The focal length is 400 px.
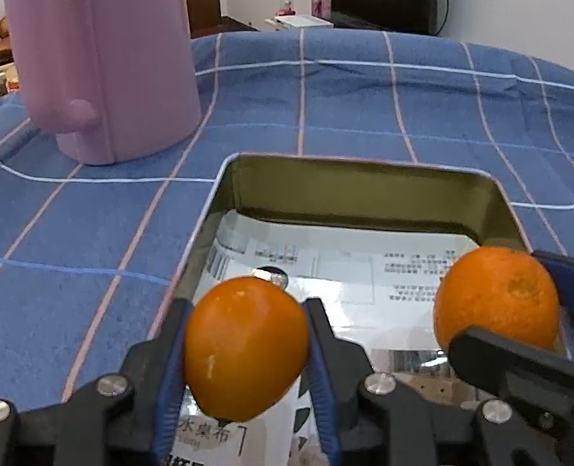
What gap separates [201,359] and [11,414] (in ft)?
0.155

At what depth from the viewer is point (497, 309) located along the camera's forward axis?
104 millimetres

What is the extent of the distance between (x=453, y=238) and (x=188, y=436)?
0.579 feet

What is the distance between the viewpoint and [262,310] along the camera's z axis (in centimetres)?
9.7

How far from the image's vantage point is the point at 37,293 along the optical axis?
0.603 feet

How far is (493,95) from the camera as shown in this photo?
1.133ft

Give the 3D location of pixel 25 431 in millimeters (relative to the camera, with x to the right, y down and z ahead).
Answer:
(-53, 43, 61)

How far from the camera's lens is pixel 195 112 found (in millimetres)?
333

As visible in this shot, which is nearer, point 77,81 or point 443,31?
point 77,81

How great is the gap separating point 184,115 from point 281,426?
262 mm

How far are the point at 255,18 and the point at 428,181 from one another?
12.082 ft

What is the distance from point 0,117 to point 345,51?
355 mm

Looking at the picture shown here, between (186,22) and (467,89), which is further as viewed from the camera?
(467,89)

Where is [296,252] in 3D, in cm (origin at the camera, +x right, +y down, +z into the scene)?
(0.5, 1.0, 21.5)

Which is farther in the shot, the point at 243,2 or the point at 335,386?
the point at 243,2

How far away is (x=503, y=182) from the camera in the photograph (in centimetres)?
27.5

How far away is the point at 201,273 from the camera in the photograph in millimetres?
183

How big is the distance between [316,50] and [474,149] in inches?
7.18

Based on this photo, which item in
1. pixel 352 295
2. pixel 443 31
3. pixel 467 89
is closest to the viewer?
pixel 352 295

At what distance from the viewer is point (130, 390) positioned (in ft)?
0.242

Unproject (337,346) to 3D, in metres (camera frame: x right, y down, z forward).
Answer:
(0.013, 0.029, 0.096)

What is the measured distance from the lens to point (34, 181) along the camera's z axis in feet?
0.870

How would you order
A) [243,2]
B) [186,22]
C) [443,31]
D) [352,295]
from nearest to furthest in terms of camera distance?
[352,295]
[186,22]
[443,31]
[243,2]
